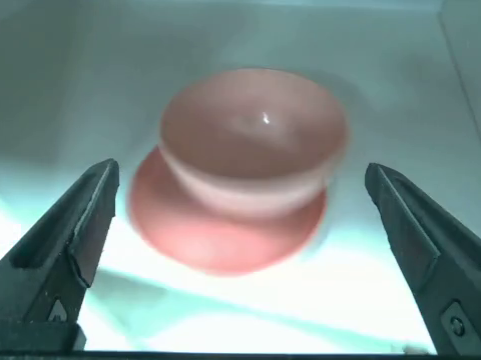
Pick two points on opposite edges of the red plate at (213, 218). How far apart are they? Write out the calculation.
Physical span ≈ 16.5 cm
Endpoints: (130, 198), (307, 242)
Span in pixels = sqrt((307 - 130)^2 + (242 - 198)^2) = 182 px
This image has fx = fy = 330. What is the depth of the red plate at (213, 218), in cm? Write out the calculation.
Depth = focal length * physical span / span in pixels = 330 * 16.5 / 182 = 29.9 cm
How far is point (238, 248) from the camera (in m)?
0.277
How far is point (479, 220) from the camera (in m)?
0.292
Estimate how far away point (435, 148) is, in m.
0.350
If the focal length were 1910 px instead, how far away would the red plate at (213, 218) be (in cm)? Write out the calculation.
Depth = focal length * physical span / span in pixels = 1910 * 16.5 / 182 = 173.2 cm
